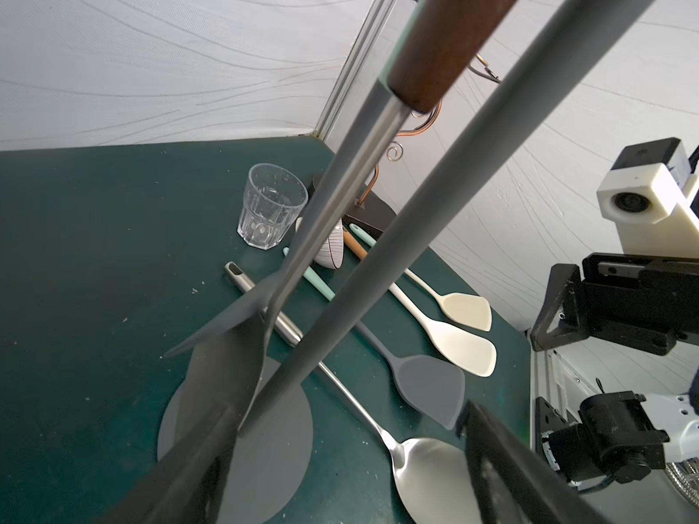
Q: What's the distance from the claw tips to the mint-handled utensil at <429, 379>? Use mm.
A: 345 millimeters
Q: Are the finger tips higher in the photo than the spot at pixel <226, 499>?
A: yes
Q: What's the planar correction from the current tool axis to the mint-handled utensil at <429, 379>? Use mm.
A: 109 millimeters to the right, then 238 millimeters down
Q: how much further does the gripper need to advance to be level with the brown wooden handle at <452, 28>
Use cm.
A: 3 centimeters
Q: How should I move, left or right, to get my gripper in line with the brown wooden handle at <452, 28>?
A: right
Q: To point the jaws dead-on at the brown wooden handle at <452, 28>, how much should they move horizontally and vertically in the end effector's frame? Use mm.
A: 25 millimeters to the right, then 102 millimeters up
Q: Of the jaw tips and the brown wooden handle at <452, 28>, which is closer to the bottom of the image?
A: the jaw tips
